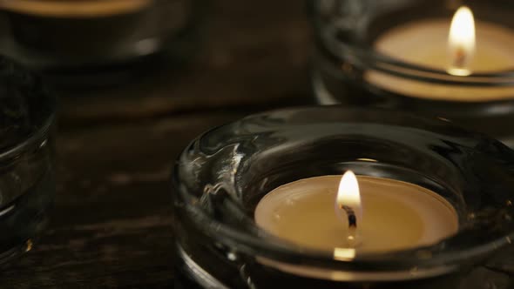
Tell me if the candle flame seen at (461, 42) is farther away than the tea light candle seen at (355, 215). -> yes
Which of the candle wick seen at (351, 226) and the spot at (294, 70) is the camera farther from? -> the spot at (294, 70)
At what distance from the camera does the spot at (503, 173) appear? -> 9.0 inches
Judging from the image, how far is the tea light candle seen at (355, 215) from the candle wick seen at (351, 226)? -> 0.1 inches
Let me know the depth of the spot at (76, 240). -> 9.9 inches
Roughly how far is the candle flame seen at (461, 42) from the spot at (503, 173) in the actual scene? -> 3.0 inches
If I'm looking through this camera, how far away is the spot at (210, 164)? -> 9.1 inches
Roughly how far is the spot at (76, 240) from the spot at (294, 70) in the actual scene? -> 3.9 inches
